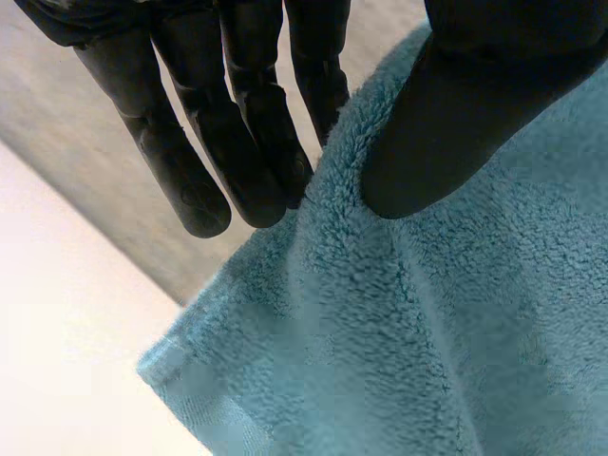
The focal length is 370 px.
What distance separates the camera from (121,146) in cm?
67.5

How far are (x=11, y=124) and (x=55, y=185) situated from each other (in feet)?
0.403

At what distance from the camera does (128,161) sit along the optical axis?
26.77 inches

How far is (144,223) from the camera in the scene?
70.0cm

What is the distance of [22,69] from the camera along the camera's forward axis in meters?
0.642

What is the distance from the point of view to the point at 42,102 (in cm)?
65.3

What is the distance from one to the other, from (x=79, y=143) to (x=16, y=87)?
13.5 cm

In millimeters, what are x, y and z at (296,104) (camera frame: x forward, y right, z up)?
(685, -15, 234)

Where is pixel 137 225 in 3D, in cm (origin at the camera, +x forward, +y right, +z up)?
(69.9, -31.5, 1.0)

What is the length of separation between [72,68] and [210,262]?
1.374 ft

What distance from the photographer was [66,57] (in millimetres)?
644

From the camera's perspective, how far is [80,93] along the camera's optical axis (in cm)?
65.9

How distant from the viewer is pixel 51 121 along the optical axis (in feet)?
2.161

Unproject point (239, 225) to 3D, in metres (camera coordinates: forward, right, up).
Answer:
(0.716, -0.125, 0.011)

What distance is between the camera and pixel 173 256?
2.344 ft

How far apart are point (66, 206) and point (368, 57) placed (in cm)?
61.2

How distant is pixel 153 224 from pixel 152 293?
0.422 feet

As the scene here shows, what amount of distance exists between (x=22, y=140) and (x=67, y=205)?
0.140 meters
